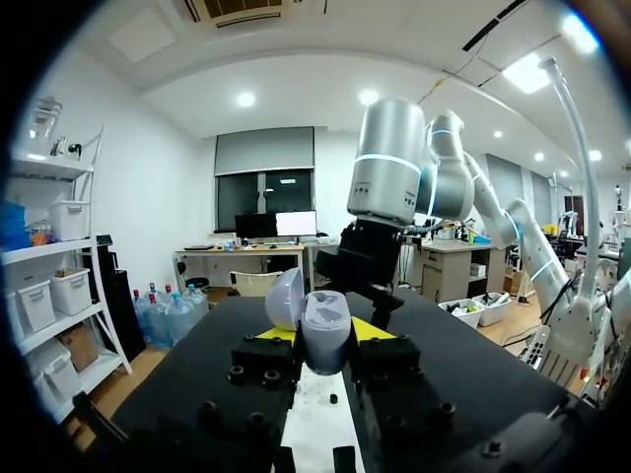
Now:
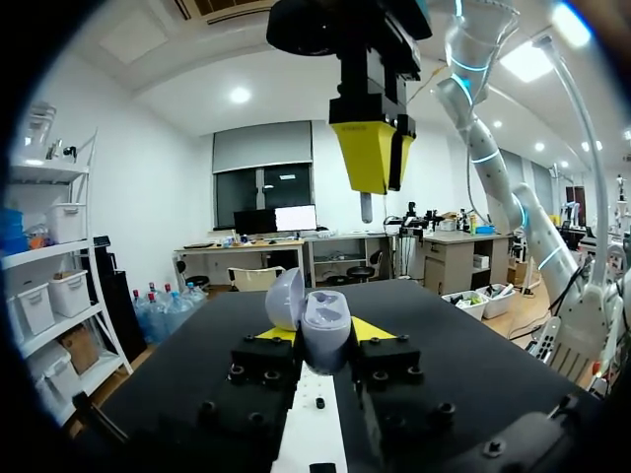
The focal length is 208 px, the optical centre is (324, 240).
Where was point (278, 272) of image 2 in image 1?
[279, 275]
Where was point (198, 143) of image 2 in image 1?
[201, 145]
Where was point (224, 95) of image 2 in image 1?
[230, 98]
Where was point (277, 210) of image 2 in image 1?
[278, 215]
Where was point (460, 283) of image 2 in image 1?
[457, 291]
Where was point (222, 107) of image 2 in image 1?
[227, 111]
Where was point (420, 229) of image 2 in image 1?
[419, 237]
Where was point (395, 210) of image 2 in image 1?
hidden
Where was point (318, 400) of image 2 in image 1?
[332, 396]
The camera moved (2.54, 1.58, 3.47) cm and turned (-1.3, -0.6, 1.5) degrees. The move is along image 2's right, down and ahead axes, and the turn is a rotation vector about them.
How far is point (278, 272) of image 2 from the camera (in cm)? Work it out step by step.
Match in image 1: (279, 275)
Lens distortion: small
Without the rotation = (279, 275) rotated by (1.3, 0.6, -1.5) degrees = (282, 271)
Parallax in x = 282 - 278 = 4 px, too small to triangulate
Depth by eye ≈ 147.6 cm
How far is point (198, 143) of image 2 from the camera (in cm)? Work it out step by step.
Match in image 1: (201, 145)
Lens distortion: too large to triangulate
Depth by eye ≈ 272.3 cm
